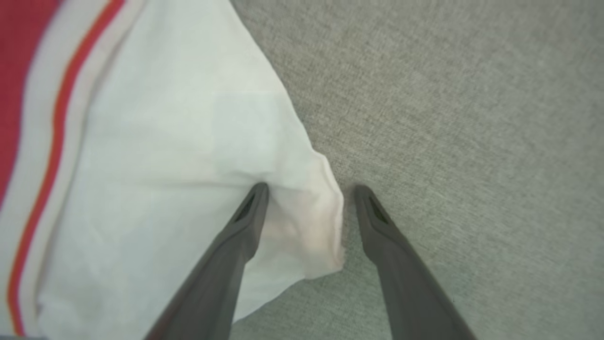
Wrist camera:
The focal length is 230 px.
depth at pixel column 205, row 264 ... 0.066 meters.
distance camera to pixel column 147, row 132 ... 0.083 meters.
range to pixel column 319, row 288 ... 0.106 meters.
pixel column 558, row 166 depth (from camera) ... 0.097 meters.
